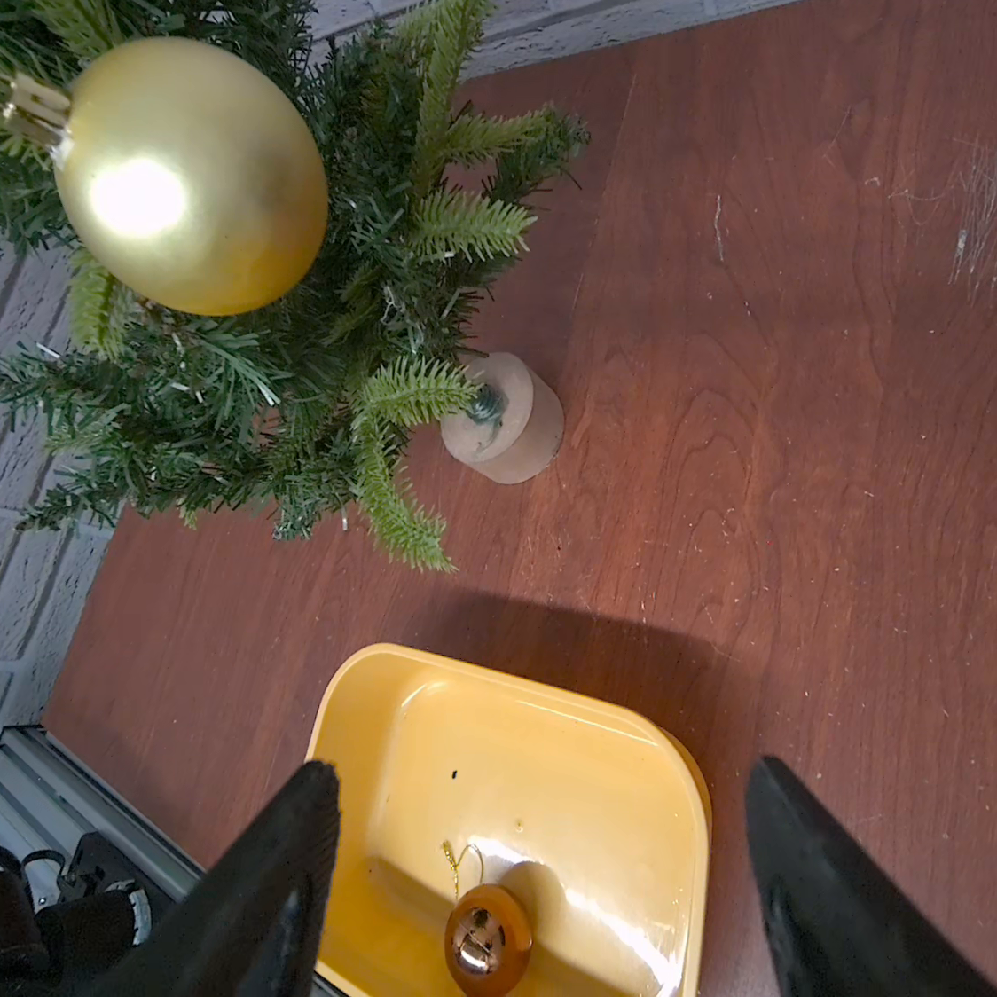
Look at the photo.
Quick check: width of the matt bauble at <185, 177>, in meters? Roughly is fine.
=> Roughly 0.05 meters.
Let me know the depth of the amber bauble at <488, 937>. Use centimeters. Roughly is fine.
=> Depth: 32 centimeters.
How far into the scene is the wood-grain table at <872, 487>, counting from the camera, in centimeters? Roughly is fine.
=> The depth is 32 centimeters.
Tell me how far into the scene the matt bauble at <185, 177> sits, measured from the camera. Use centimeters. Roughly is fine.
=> I'd say 12 centimeters.
